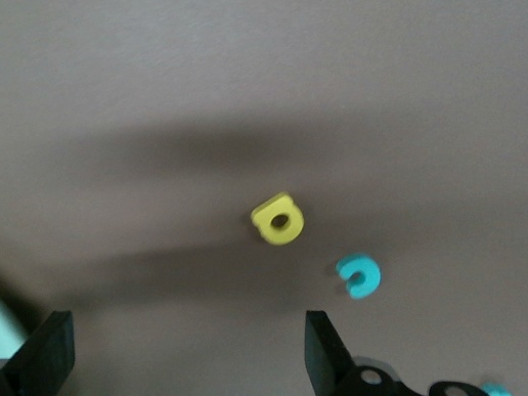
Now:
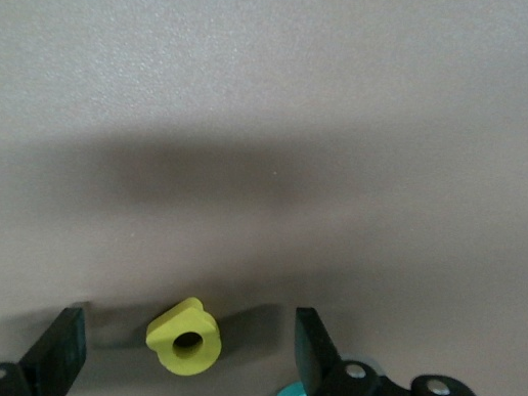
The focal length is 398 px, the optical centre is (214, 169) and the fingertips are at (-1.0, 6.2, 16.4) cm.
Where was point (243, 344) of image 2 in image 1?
[314, 230]
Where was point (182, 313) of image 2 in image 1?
[276, 202]
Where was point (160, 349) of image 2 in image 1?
[261, 226]
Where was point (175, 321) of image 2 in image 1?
[271, 207]
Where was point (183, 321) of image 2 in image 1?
[277, 207]
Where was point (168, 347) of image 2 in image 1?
[267, 225]
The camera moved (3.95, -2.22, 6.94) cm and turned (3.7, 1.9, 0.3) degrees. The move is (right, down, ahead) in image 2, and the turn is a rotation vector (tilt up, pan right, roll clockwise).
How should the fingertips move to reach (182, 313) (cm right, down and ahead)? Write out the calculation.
Same point in image 1: (276, 202)
Lens distortion: small
Corrected for the turn = (276, 202) rotated by (-3.7, -1.9, -0.3) degrees = (263, 228)
Shift in y = 228 - 313 = -85 px
Pixels from centre = 228 - 169 = 59 px
Depth = (focal length * move down - pixels from centre * move ahead) / shift = (398 * (-2.22) - 59 * 6.94) / (-85) = (-883.56 - 409.46) / (-85) = -1293.02 / (-85) = 15.2 cm
Right of the camera = (x - centre x) * depth / focal length = (182 - 214) * 15.2 / 398 = -1.2 cm
Down from the camera = (y - centre y) * depth / focal length = (313 - 169) * 15.2 / 398 = 5.5 cm
Offset = (right, down, depth) - fingertips = (-1.2, 5.5, 15.2) - (-1.0, 6.2, 16.4) = (-0.2, -0.7, -1.2) cm
Between the fingers? yes
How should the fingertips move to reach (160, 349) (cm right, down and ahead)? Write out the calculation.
Same point in image 1: (261, 226)
Lens distortion: small
Corrected for the turn = (261, 226) rotated by (-3.7, -1.9, -0.3) degrees = (248, 252)
Shift in y = 252 - 349 = -97 px
Pixels from centre = 252 - 169 = 83 px
Depth = (focal length * move down - pixels from centre * move ahead) / shift = (398 * (-2.22) - 83 * 6.94) / (-97) = (-883.56 - 576.02) / (-97) = -1459.58 / (-97) = 15.0 cm
Right of the camera = (x - centre x) * depth / focal length = (160 - 214) * 15.0 / 398 = -2.0 cm
Down from the camera = (y - centre y) * depth / focal length = (349 - 169) * 15.0 / 398 = 6.8 cm
Offset = (right, down, depth) - fingertips = (-2.0, 6.8, 15.0) - (-1.0, 6.2, 16.4) = (-1.0, 0.6, -1.4) cm
Between the fingers? yes
